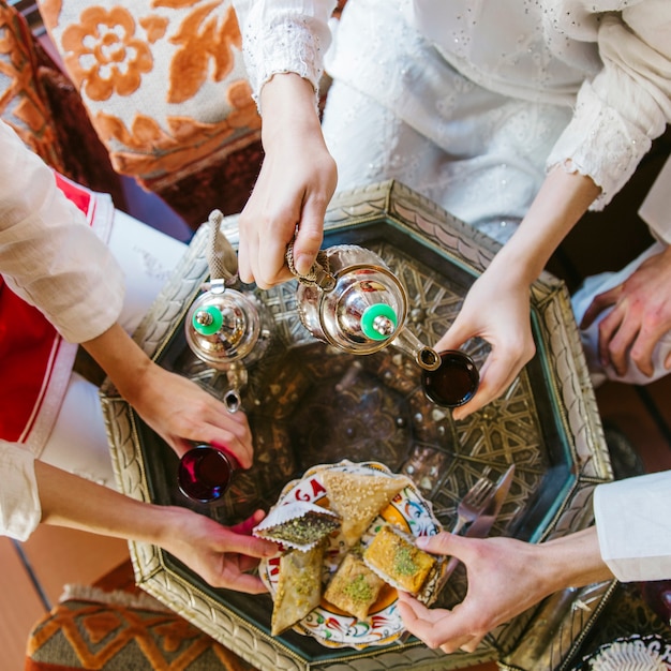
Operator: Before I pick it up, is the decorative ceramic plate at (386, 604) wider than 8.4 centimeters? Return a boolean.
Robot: True
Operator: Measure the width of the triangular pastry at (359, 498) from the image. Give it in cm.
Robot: To grasp the triangular pastry at (359, 498), the gripper must open about 8.7 centimeters.
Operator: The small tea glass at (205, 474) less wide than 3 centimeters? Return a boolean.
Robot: False
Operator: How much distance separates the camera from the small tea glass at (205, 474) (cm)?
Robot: The small tea glass at (205, 474) sits 101.7 centimeters from the camera.
